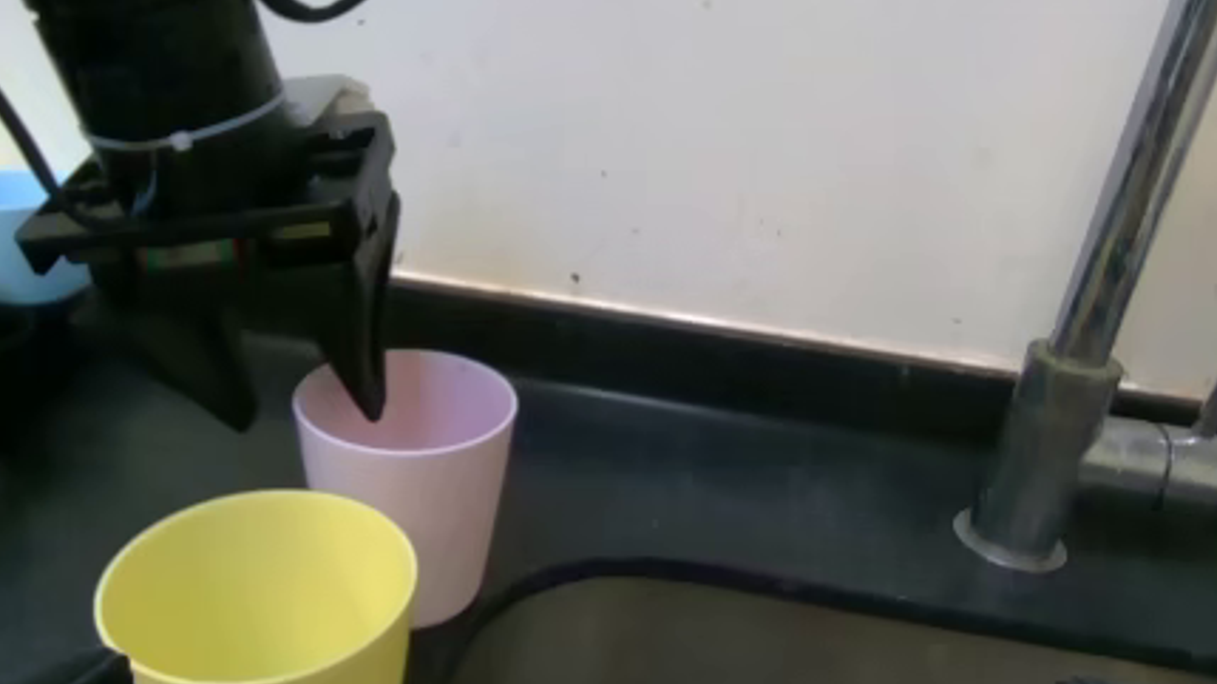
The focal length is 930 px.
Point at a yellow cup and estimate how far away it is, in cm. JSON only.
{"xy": [256, 588], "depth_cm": 26.2}
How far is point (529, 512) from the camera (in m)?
0.407
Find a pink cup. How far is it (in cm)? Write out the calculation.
Pixel: (415, 461)
Opposite edges: (304, 466), (499, 502)
Size in the image = √((499 - 304)² + (502 - 466)²) = 198 px
Physical size ≈ 6.7 cm
Distance from the camera = focal length × physical size / size in the image = 930 × 6.7 / 198 = 31.5 cm
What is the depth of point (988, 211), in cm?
46.6
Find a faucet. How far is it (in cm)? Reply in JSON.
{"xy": [1070, 447], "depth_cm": 38.0}
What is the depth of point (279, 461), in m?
0.423
